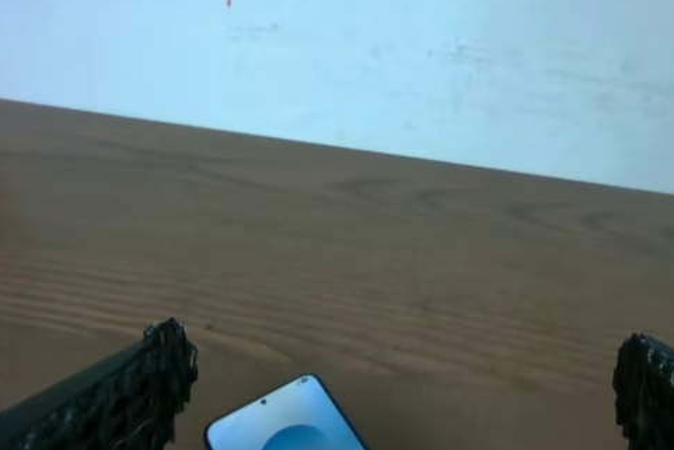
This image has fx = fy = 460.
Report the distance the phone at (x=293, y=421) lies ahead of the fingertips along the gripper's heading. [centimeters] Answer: 11.5 cm
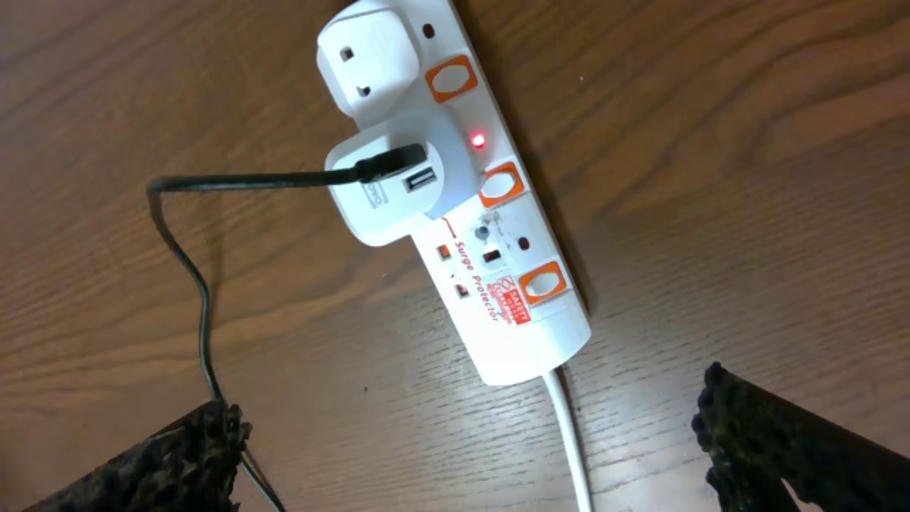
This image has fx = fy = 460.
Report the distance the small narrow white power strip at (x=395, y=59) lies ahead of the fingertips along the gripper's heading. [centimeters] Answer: 15.9 cm
